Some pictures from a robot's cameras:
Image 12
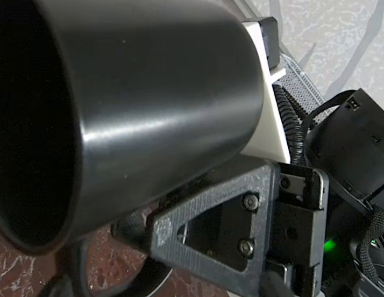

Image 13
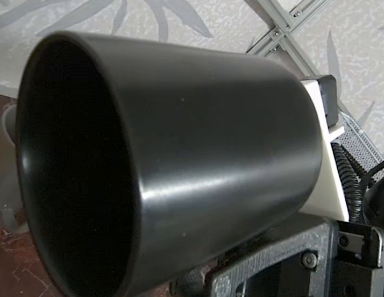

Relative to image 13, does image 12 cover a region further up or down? down
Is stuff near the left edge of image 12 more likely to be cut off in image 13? no
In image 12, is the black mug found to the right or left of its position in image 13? left
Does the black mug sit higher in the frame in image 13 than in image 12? no
